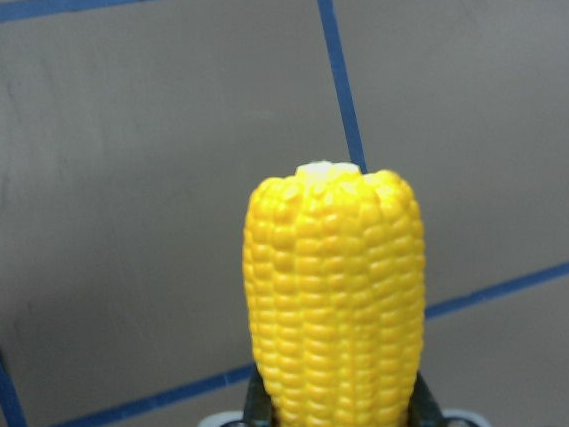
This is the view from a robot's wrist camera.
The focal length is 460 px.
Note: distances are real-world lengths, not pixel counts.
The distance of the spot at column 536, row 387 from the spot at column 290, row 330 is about 312 mm.
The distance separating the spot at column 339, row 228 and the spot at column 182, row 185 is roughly 187 mm.
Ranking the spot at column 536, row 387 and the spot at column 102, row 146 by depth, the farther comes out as the spot at column 536, row 387.
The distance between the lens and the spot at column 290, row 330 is 120 mm.
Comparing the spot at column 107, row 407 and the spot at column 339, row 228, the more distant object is the spot at column 107, row 407.
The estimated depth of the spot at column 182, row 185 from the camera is 281 mm.
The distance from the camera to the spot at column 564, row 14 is 328 mm.
